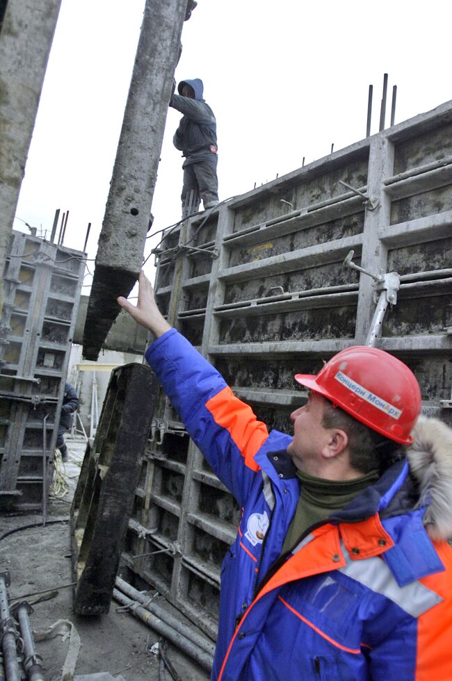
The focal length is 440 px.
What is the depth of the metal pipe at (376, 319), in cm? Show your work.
Endpoints: (385, 291), (369, 347)
True span ≈ 37.8 cm
Span in the image = sqrt((385 - 369)^2 + (347 - 291)^2) = 58 px
Depth = focal length * true span / span in the image = 440 * 37.8 / 58 = 286.8 cm
